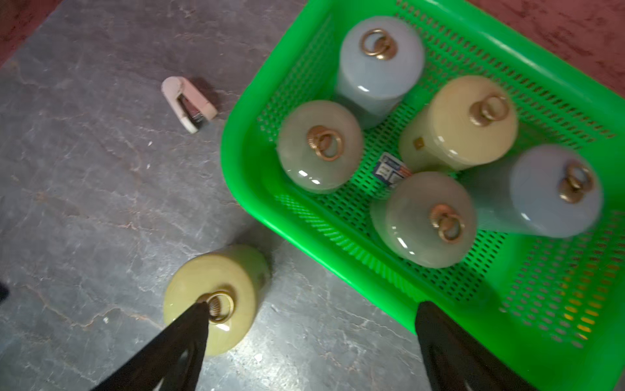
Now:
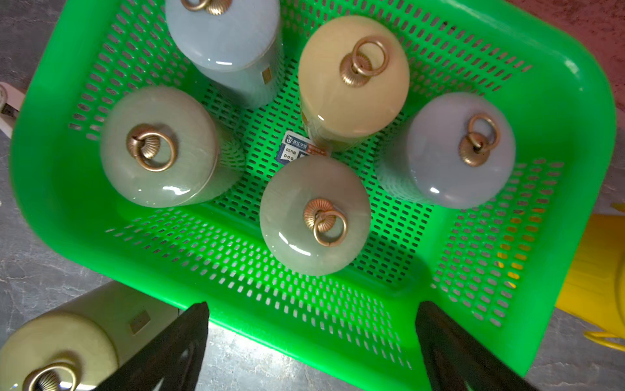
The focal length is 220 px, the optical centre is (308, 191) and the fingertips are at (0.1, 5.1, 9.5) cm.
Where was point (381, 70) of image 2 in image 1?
[501, 118]
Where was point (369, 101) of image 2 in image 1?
[487, 138]
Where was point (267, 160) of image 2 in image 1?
[364, 172]
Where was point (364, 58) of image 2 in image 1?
[489, 107]
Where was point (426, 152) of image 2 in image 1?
[526, 186]
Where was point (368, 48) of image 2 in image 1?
[492, 100]
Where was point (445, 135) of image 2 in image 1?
[546, 174]
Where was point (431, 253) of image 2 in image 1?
[500, 282]
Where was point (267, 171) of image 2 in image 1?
[363, 181]
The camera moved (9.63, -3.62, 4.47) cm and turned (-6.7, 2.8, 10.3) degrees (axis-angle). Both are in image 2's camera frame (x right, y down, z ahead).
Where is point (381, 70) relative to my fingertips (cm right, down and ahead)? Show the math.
Match in image 1: (501, 118)
Lens distortion: small
Corrected for the turn = (501, 118) rotated by (6.7, -2.8, -10.3) degrees = (474, 58)
Parallax in x = 474 - 381 = 93 px
Pixels from centre = 474 - 308 = 166 px
Depth = (focal length · move right - pixels from centre · move ahead) / parallax = (220 · 9.63 - 166 · 4.47) / 93 = (2118.6 - 742.02) / 93 = 1376.58 / 93 = 14.8 cm
Right of the camera ≈ 4.9 cm
Down from the camera ≈ -7.6 cm
Offset = (right, down, depth) - fingertips = (4.9, -7.6, 14.8) - (0.1, 5.1, 9.5) = (4.8, -12.7, 5.3) cm
Between the fingers? no
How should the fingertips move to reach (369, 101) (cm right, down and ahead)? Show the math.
Match in image 1: (487, 138)
Lens distortion: small
Corrected for the turn = (487, 138) rotated by (6.7, -2.8, -10.3) degrees = (463, 82)
Parallax in x = 463 - 369 = 94 px
Pixels from centre = 463 - 308 = 155 px
Depth = (focal length · move right - pixels from centre · move ahead) / parallax = (220 · 9.63 - 155 · 4.47) / 94 = (2118.6 - 692.85) / 94 = 1425.75 / 94 = 15.2 cm
Right of the camera ≈ 4.2 cm
Down from the camera ≈ -5.8 cm
Offset = (right, down, depth) - fingertips = (4.2, -5.8, 15.2) - (0.1, 5.1, 9.5) = (4.1, -10.9, 5.7) cm
Between the fingers? no
